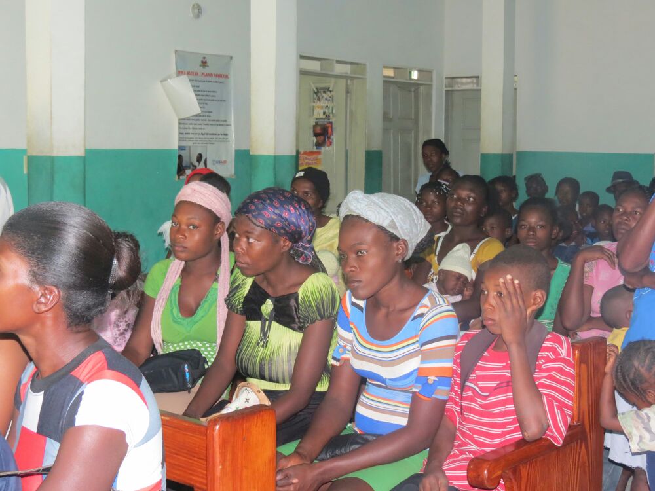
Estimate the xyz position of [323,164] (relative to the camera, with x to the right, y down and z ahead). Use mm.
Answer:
(-42, -952, 9195)

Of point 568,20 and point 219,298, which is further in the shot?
point 568,20

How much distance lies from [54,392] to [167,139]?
6.34m

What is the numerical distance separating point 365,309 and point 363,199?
1.20ft

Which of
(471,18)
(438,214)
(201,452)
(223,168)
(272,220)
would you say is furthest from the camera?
(471,18)

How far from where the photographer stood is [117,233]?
2.76m

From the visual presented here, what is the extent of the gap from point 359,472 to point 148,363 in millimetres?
1092

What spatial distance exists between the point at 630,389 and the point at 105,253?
161 cm

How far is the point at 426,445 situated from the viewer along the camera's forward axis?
7.66 ft

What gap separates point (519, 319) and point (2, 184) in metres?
1.47

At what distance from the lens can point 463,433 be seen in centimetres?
234

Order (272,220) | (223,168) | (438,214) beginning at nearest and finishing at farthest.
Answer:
(272,220), (438,214), (223,168)

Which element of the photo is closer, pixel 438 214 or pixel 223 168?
pixel 438 214

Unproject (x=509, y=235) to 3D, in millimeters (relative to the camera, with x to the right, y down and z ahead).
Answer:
(1141, -63, 4887)

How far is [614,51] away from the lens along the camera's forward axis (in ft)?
29.3

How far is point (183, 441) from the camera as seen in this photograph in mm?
1680

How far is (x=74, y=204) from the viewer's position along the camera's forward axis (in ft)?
5.01

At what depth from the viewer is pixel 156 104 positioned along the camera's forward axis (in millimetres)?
7426

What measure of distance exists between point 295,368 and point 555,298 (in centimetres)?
160

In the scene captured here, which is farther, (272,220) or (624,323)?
(624,323)

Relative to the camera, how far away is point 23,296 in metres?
1.47

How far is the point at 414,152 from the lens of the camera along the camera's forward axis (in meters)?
10.5

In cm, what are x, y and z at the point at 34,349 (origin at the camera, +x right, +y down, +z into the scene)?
(-57, 20, 152)
